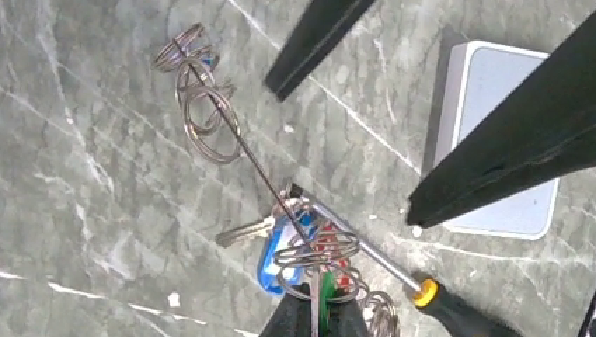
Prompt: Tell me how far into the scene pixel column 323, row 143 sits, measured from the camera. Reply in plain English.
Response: 335 millimeters from the camera.

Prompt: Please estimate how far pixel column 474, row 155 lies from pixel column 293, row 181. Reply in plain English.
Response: Straight line: 214 millimeters.

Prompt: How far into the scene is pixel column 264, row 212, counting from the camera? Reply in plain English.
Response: It's about 333 millimeters away.

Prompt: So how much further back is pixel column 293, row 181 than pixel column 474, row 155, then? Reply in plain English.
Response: 210 millimeters.

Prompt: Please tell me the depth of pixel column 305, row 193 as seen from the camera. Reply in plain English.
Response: Depth: 333 millimeters.

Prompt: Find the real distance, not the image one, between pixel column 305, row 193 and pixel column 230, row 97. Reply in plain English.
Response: Roughly 64 millimeters.

